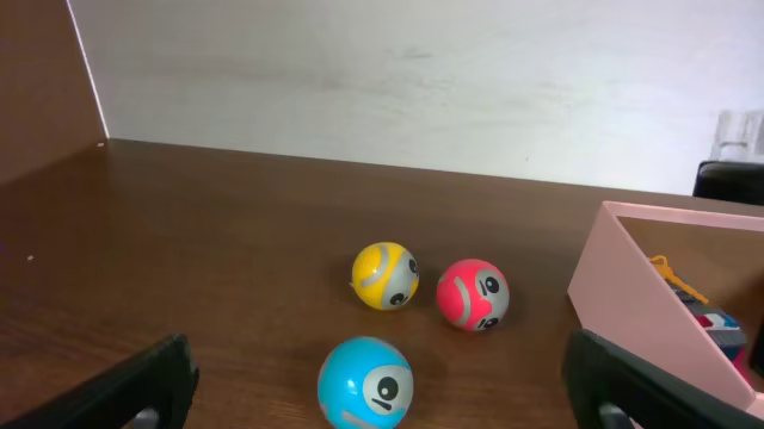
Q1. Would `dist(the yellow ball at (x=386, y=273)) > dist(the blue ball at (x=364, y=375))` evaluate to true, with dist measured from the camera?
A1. yes

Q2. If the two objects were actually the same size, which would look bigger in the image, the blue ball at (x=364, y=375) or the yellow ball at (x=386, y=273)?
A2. the blue ball

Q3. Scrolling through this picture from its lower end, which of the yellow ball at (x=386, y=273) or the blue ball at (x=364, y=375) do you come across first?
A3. the blue ball

